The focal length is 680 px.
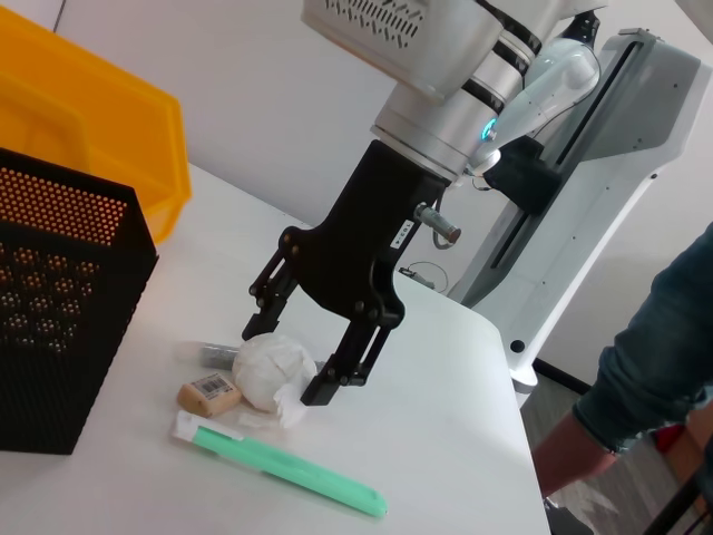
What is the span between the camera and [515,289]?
206.9cm

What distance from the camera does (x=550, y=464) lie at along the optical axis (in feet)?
5.13

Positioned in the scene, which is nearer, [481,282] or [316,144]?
[316,144]

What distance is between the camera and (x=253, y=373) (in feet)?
1.31

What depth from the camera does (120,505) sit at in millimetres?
303

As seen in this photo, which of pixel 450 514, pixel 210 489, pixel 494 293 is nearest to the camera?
pixel 210 489

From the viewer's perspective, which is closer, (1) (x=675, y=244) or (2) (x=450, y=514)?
(2) (x=450, y=514)

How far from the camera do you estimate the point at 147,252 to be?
27.8cm

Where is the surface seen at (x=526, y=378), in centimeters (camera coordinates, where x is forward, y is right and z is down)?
(210.7, 54.7, 33.4)

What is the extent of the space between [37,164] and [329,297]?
165 mm

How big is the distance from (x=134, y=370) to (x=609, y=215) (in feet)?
5.83

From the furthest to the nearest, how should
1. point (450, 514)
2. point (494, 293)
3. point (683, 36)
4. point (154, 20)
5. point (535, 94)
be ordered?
1. point (683, 36)
2. point (494, 293)
3. point (535, 94)
4. point (154, 20)
5. point (450, 514)

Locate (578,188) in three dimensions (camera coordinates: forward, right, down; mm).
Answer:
(1949, 655, -233)

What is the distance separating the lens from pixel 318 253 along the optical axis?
39.2 cm

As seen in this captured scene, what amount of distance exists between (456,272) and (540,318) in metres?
0.62

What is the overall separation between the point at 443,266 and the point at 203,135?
6.324 ft

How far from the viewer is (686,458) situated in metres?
2.75

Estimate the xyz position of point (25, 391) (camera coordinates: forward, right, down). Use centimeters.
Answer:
(28.7, -13.6, 5.1)

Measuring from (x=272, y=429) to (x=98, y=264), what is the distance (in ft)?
0.57

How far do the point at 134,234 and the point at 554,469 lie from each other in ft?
4.74

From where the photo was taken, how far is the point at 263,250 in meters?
0.65

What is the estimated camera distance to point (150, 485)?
321 millimetres

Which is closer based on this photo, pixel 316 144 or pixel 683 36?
pixel 316 144
